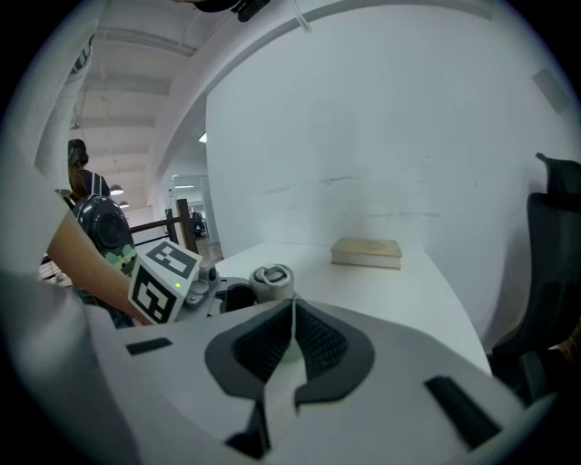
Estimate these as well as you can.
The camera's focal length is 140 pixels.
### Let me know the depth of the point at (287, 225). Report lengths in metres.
0.701

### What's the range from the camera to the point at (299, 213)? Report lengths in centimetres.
64.9

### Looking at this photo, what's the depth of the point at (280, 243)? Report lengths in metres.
0.740

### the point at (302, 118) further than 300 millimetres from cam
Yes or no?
Yes.

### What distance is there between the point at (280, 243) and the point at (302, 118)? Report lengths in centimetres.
63.6

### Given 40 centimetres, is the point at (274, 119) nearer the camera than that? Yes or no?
No.

